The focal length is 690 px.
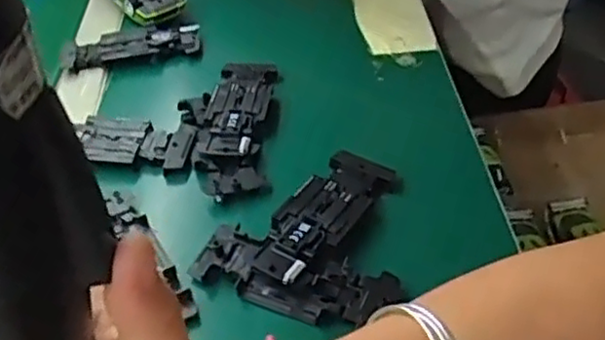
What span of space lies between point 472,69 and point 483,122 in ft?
0.222

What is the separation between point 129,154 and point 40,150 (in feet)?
1.222

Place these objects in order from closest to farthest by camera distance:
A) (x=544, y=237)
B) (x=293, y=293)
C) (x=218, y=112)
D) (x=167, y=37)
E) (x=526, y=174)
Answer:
1. (x=293, y=293)
2. (x=218, y=112)
3. (x=167, y=37)
4. (x=544, y=237)
5. (x=526, y=174)

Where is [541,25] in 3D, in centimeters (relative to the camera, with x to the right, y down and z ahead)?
(29.5, -17.8, 86.3)

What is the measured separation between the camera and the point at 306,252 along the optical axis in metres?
0.426

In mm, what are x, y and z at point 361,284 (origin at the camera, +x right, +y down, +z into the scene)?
(36, 69, 417)

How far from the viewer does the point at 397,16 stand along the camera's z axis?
2.157 feet

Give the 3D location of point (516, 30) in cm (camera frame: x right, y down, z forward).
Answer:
(25.7, -16.7, 83.7)

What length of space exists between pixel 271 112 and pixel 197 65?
0.112 metres

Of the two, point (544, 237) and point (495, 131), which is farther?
point (495, 131)

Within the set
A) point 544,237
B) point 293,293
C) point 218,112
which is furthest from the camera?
point 544,237

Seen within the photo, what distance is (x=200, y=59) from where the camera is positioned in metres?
0.635

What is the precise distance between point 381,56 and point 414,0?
105mm

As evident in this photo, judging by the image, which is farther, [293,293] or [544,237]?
[544,237]

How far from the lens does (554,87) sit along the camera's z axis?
0.887m

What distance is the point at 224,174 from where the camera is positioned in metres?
0.493

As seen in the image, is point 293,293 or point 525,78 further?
point 525,78

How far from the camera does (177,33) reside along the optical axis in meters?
0.644

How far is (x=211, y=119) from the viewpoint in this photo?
53.7cm

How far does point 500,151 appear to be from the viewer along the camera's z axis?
0.840m

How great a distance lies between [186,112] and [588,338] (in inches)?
13.70

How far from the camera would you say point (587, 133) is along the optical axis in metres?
0.867

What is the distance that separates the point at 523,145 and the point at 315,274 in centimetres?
51.5
